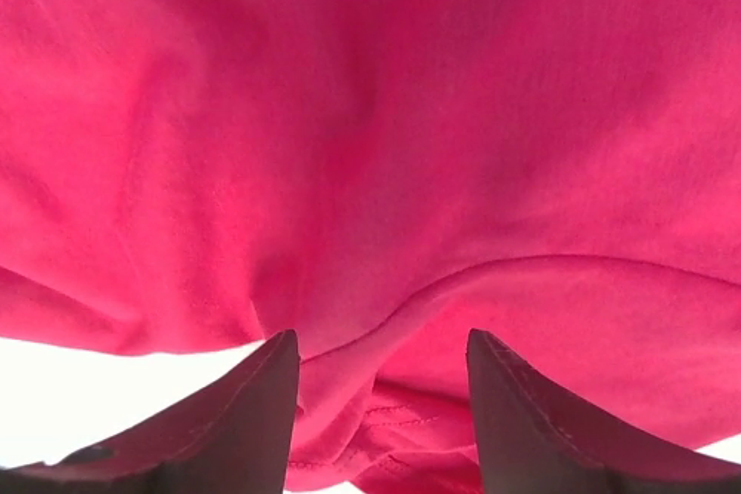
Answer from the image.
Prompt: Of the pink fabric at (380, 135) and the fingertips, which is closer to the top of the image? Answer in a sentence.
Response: The pink fabric at (380, 135) is nearer the top of the image than the fingertips.

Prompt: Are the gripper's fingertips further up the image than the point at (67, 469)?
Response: Yes.

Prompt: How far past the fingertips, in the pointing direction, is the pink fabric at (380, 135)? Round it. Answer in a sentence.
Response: It's 0.03 m.

